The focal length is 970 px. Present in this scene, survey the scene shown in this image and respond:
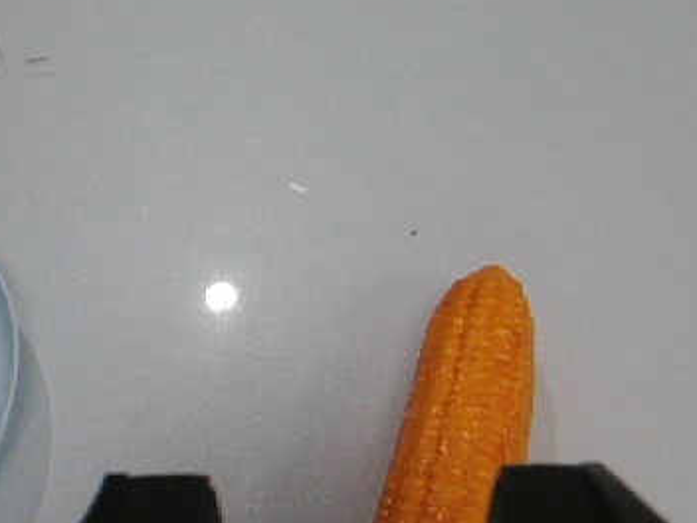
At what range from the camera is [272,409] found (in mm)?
355

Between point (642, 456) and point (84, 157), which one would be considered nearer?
point (642, 456)

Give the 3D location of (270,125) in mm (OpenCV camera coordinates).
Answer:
(-34, -59, 427)

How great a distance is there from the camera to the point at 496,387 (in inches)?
12.33

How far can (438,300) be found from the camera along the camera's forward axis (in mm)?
377

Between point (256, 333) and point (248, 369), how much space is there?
15mm

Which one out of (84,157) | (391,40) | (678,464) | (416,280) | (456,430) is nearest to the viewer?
(456,430)

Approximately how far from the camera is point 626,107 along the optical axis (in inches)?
16.68

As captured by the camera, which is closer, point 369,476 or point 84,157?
point 369,476

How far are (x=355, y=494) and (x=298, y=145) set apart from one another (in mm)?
157

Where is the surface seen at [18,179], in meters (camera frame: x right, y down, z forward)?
(-0.141, -0.035, 0.416)

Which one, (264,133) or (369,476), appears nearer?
(369,476)

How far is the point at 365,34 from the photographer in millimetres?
454

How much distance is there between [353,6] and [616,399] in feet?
0.735

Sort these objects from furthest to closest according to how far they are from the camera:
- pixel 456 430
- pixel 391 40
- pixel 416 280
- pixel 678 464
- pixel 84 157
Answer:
pixel 391 40 > pixel 84 157 > pixel 416 280 > pixel 678 464 > pixel 456 430

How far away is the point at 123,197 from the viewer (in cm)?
40.9

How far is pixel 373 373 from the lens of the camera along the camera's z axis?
1.183 ft

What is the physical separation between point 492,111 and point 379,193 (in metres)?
0.065

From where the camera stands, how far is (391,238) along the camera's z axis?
1.288ft

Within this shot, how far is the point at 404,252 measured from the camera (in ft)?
1.276

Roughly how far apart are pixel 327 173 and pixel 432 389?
0.423 ft

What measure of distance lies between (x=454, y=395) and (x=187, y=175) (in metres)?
0.165

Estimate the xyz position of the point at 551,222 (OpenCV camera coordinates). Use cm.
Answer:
(8.2, -1.5, 39.4)
